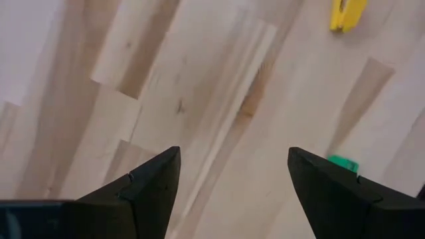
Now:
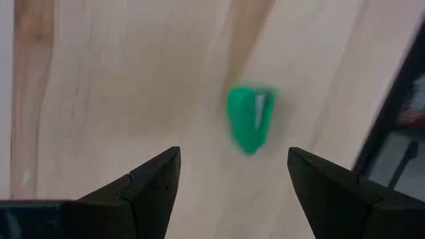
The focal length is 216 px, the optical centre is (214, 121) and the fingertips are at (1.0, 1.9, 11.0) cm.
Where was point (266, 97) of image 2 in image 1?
[353, 166]
